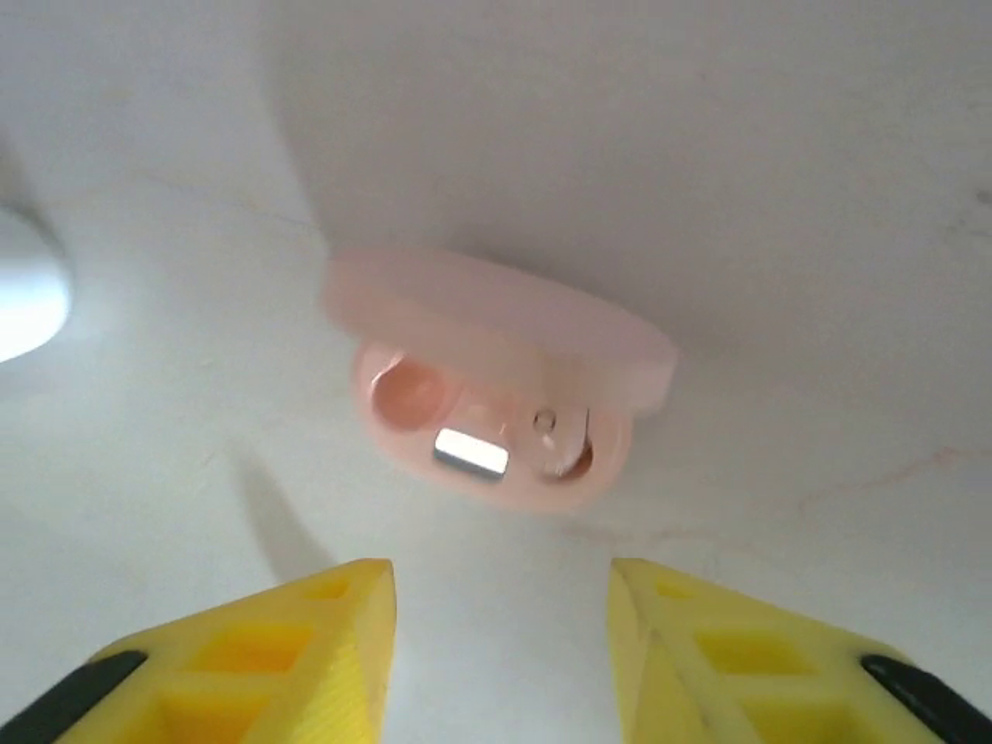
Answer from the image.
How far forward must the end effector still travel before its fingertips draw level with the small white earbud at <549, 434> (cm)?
Looks like 3 centimetres.
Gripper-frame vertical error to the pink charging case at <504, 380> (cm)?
The up/down move of the end effector in its own frame that lines it up with the pink charging case at <504, 380> is 3 centimetres up.
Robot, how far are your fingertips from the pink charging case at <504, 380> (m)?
About 0.03 metres from the pink charging case at <504, 380>.
